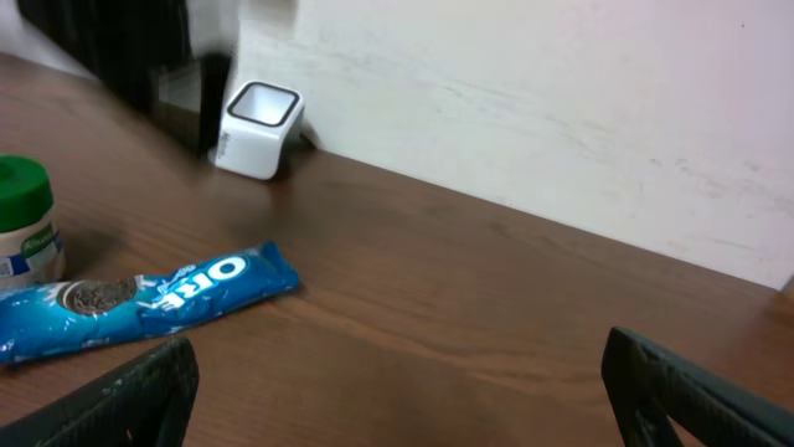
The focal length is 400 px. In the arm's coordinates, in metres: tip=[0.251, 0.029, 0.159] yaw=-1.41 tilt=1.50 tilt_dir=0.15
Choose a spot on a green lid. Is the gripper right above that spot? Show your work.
Green lid: pixel (26, 193)
Going straight down, the gripper lands: below the picture
Error right in the picture ≈ -0.214 m
Error up in the picture ≈ 0.155 m
Picture right, in the arm's axes = (cos(yaw), sin(yaw)) = (cos(-1.41), sin(-1.41)) = (0.160, -0.987)
Picture up, in the arm's axes = (-sin(yaw), cos(yaw)) = (0.987, 0.160)
Move = error right × picture right + error up × picture up = -0.214 × (0.160, -0.987) + 0.155 × (0.987, 0.160) = (0.119, 0.236) m
New position = tip + move = (0.251, 0.029) + (0.119, 0.236) = (0.370, 0.265) m
Distance to move = √(0.119² + 0.236²) = 0.264 m
Lined up (within 0.02 m)? 0.264 ≥ 0.02, so no
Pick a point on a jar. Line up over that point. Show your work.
Jar: pixel (31, 246)
Going straight down, the gripper lands: below the picture
Error right in the picture ≈ -0.214 m
Error up in the picture ≈ 0.149 m
Picture right, in the arm's axes = (cos(yaw), sin(yaw)) = (cos(-1.41), sin(-1.41)) = (0.160, -0.987)
Picture up, in the arm's axes = (-sin(yaw), cos(yaw)) = (0.987, 0.160)
Move = error right × picture right + error up × picture up = -0.214 × (0.160, -0.987) + 0.149 × (0.987, 0.160) = (0.113, 0.235) m
New position = tip + move = (0.251, 0.029) + (0.113, 0.235) = (0.364, 0.264) m
Distance to move = √(0.113² + 0.235²) = 0.261 m
Lined up before moving (within 0.02 m)? 0.261 ≥ 0.02, so no
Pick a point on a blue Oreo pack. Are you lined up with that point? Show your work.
Blue Oreo pack: pixel (65, 317)
Going straight down, the gripper lands: below the picture
Error right in the picture ≈ -0.174 m
Error up in the picture ≈ 0.117 m
Picture right, in the arm's axes = (cos(yaw), sin(yaw)) = (cos(-1.41), sin(-1.41)) = (0.160, -0.987)
Picture up, in the arm's axes = (-sin(yaw), cos(yaw)) = (0.987, 0.160)
Move = error right × picture right + error up × picture up = -0.174 × (0.160, -0.987) + 0.117 × (0.987, 0.160) = (0.088, 0.190) m
New position = tip + move = (0.251, 0.029) + (0.088, 0.190) = (0.339, 0.219) m
Distance to move = √(0.088² + 0.190²) = 0.209 m
Lined up (within 0.02 m)? 0.209 ≥ 0.02, so no
